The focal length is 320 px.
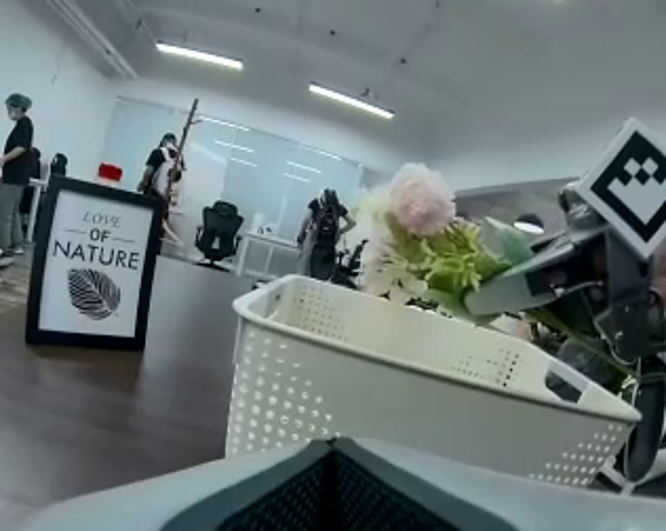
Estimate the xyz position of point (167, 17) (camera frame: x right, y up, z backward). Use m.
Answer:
(-2.393, 3.645, -3.729)

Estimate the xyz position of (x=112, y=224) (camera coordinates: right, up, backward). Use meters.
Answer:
(-0.281, 0.055, -0.362)

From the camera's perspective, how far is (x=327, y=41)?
12.966ft

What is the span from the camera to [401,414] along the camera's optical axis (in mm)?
203

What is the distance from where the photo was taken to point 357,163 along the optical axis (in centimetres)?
496.5

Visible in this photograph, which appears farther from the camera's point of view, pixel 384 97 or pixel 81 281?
pixel 384 97

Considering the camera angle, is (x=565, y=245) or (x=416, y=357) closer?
(x=565, y=245)

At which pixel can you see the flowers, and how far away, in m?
(420,220), 0.224 m

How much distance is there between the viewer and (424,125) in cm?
502.6

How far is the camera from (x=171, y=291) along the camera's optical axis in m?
0.661

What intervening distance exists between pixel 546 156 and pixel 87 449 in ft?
12.743

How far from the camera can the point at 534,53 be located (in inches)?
112.69

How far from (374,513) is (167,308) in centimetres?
58.6

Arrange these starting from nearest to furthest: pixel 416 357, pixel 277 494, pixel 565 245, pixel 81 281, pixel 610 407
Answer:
pixel 277 494 < pixel 565 245 < pixel 610 407 < pixel 81 281 < pixel 416 357

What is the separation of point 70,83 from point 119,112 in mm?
1031

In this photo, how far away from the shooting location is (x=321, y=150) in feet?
16.076

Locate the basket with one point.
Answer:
(384,384)

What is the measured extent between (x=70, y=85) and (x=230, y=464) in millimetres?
5394

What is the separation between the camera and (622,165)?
0.153 meters
